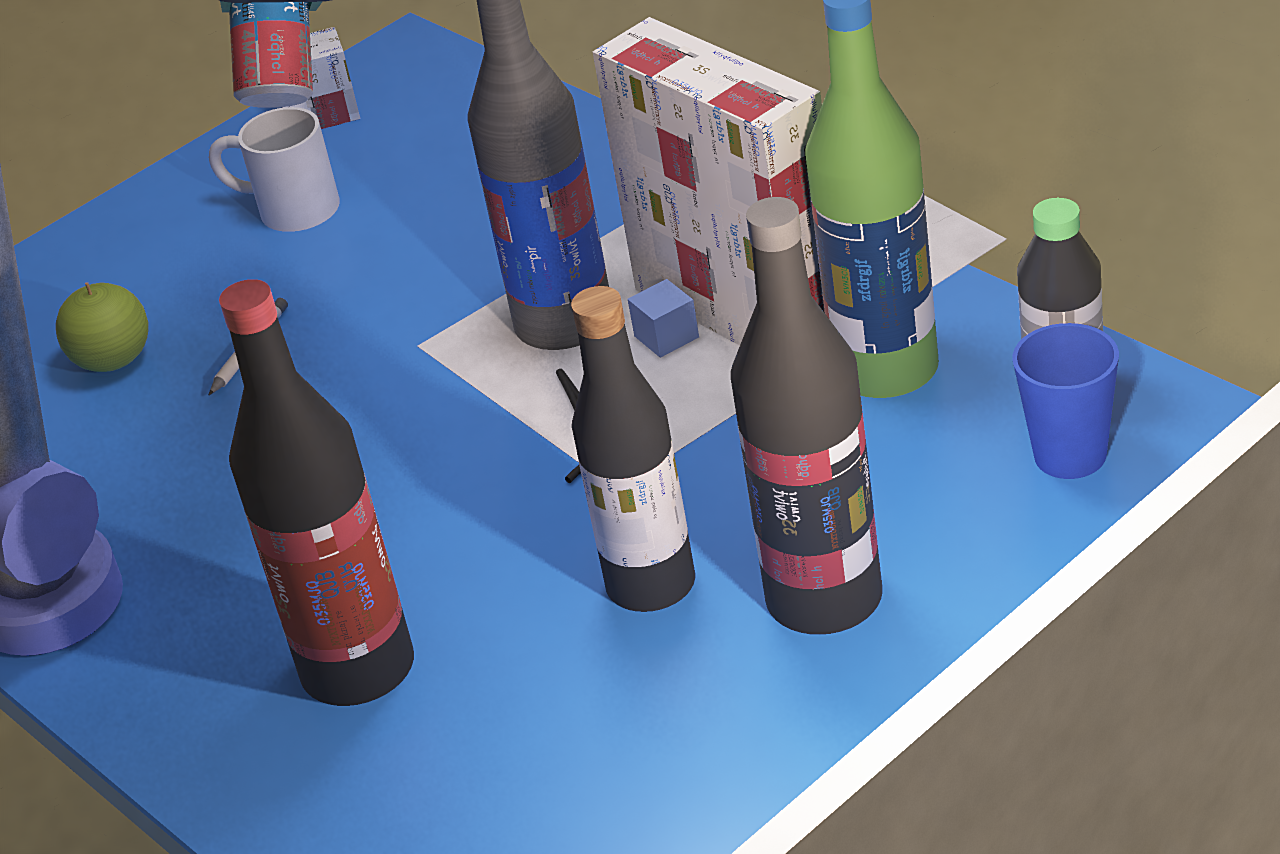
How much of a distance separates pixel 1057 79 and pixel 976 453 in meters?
1.592

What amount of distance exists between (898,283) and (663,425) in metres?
0.237

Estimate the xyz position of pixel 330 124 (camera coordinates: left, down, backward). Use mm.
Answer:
(262, -257, -2157)

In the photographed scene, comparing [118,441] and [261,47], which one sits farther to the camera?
[118,441]

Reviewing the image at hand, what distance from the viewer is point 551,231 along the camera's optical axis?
5.930 feet

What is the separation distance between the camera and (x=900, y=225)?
5.549ft

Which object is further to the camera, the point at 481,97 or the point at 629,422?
the point at 481,97

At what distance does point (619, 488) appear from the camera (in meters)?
1.581

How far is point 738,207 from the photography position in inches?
68.87

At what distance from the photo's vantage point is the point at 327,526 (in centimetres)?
152.9

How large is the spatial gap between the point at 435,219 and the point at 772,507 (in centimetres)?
57.9

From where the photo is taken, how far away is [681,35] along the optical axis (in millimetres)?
1782

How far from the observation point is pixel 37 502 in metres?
1.639

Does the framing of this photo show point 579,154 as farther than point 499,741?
Yes

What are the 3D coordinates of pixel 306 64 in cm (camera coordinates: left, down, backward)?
(22.3, -24.2, -170.0)

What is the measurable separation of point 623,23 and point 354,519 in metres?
2.032

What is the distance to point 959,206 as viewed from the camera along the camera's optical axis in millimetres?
3037
